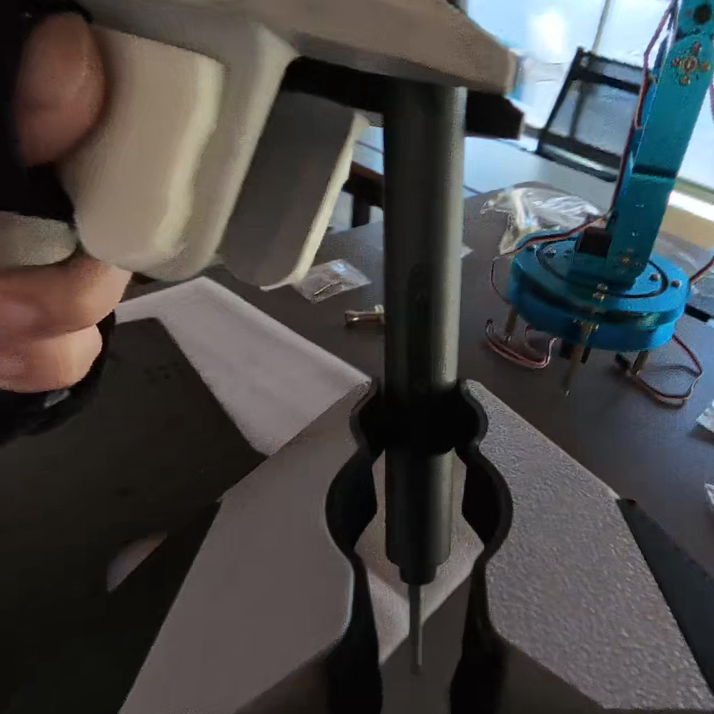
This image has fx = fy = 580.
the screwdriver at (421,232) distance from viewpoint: 12 cm.
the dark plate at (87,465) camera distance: 30 cm.
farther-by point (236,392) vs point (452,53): 26 cm.
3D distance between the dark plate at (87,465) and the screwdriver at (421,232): 25 cm.
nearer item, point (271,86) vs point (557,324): Point (271,86).
